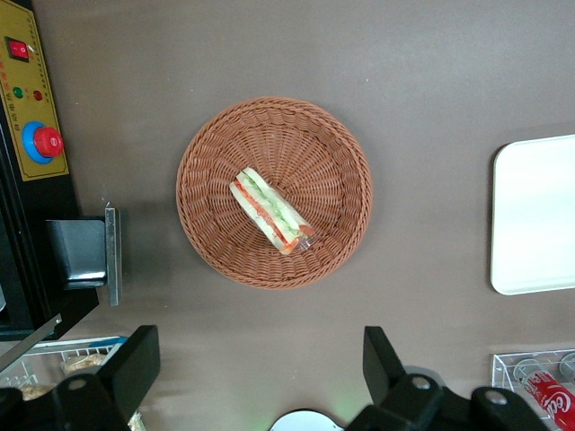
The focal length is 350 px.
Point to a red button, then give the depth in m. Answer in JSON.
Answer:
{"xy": [36, 135], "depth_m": 0.478}

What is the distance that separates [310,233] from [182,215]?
0.198 metres

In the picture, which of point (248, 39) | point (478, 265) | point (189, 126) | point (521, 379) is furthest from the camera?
point (521, 379)

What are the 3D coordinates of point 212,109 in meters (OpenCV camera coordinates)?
(-0.120, -0.173, 0.541)

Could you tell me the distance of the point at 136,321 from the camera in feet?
2.125

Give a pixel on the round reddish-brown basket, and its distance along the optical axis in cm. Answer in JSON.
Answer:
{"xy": [207, 135], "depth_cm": 50.1}

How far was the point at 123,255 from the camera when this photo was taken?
24.07 inches

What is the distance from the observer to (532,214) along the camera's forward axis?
1.878 ft

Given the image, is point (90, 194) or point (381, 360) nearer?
point (381, 360)

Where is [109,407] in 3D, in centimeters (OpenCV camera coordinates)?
(-4.6, 4.8, 8.9)

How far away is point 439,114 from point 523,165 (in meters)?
0.160

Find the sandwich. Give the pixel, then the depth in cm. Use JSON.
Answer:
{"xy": [270, 212], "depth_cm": 49.0}

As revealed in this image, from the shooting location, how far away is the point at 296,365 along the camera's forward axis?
66.8cm

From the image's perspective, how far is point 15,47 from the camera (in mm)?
462

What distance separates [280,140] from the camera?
0.536 metres

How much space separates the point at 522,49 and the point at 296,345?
0.606m

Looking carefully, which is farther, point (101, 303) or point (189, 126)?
point (101, 303)

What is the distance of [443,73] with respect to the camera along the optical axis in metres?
0.520

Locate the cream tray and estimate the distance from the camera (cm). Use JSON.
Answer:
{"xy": [540, 215], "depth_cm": 57.3}

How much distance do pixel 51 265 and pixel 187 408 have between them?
396 mm

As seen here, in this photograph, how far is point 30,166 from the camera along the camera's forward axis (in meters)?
0.475
